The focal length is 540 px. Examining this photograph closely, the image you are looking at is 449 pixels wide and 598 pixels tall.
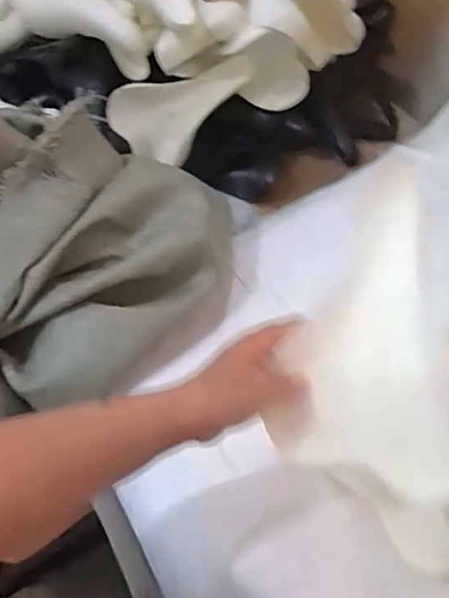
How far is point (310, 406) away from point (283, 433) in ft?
0.105

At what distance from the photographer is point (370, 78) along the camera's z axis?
1093 millimetres

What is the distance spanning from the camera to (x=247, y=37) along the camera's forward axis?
31.17 inches

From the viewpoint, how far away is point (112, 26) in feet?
2.998

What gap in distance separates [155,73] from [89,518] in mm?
925

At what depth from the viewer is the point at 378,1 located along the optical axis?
3.363 ft

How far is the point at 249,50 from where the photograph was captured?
82.7 cm

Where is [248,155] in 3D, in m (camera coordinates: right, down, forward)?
(0.045, -0.273, 0.988)

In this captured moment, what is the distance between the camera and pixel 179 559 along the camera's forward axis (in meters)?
0.557

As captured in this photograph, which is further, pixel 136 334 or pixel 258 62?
pixel 258 62

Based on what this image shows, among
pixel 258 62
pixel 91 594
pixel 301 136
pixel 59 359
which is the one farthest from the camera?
pixel 91 594

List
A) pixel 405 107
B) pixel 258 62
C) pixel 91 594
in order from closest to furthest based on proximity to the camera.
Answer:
pixel 258 62 → pixel 405 107 → pixel 91 594

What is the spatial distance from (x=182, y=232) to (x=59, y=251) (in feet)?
0.476

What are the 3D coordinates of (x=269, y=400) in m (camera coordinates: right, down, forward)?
(0.034, 0.074, 0.429)

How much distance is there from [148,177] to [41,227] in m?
0.150

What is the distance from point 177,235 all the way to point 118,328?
0.131m

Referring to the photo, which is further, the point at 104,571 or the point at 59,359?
the point at 104,571

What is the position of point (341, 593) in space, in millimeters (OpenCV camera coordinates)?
(105, 256, 529)

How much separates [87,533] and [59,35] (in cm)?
102.6

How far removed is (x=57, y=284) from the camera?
0.651m

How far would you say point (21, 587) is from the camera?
3.993 ft

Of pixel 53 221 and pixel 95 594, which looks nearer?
pixel 53 221

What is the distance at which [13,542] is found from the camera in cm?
39.5
